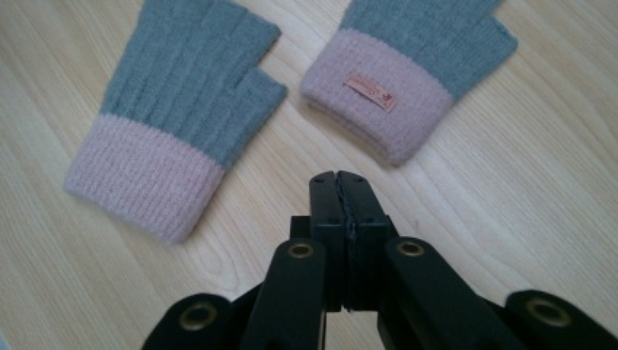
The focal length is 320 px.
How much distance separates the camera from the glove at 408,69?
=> 18.6 cm
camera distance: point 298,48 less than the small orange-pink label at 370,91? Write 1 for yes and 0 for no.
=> 0
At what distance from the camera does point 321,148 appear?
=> 19.4 cm
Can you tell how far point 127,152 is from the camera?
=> 18.1 cm
